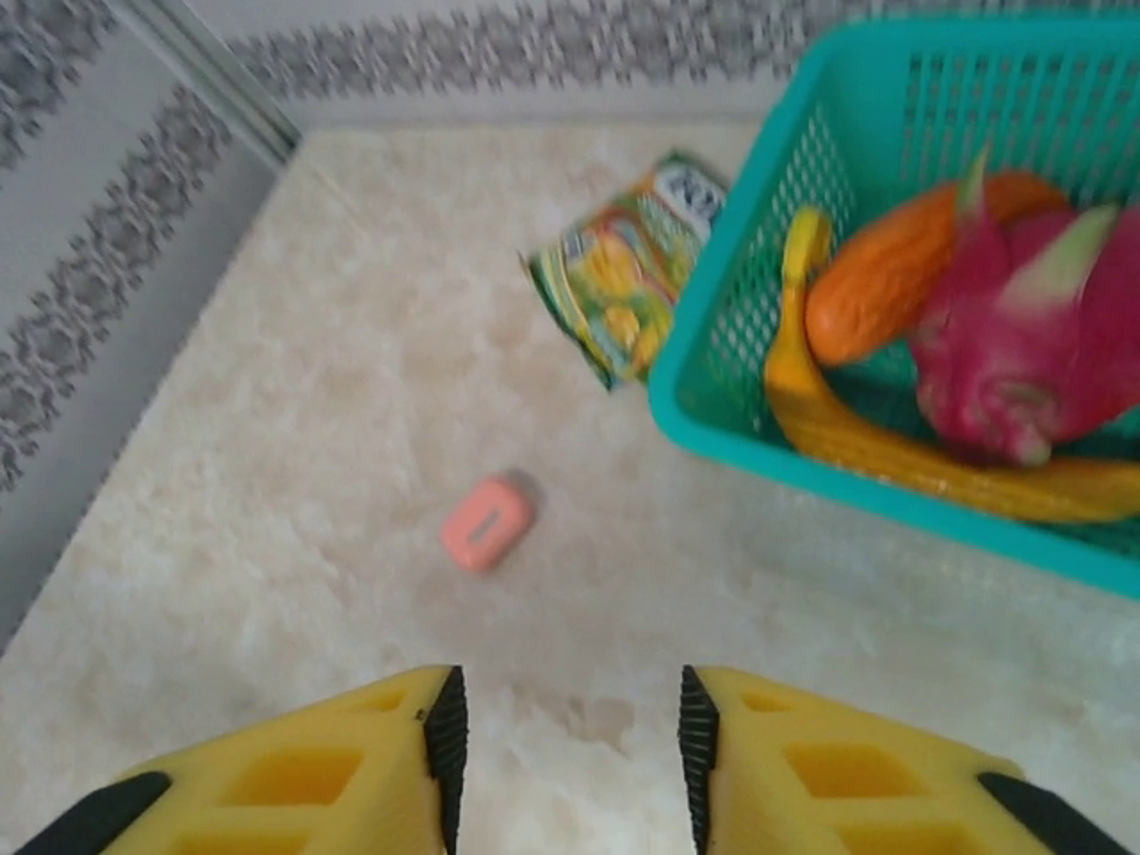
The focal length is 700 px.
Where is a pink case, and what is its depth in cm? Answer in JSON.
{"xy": [488, 522], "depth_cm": 43.4}
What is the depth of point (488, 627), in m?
0.429
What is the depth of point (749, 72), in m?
0.481
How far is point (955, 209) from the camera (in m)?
0.338
